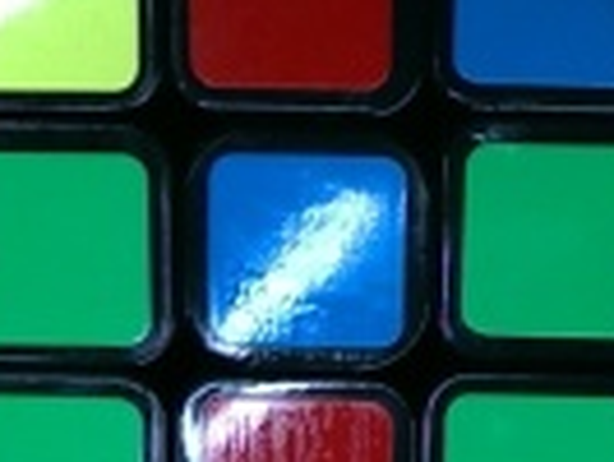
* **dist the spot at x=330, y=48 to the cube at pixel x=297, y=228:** 0.015 m
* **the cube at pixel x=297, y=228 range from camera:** 0.083 m
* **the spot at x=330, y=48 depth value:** 0.080 m
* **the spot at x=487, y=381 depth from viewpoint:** 0.082 m
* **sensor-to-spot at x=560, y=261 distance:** 0.081 m
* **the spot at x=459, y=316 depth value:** 0.082 m
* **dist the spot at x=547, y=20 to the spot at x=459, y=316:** 0.025 m
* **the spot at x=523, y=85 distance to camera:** 0.079 m
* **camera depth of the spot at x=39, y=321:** 0.087 m
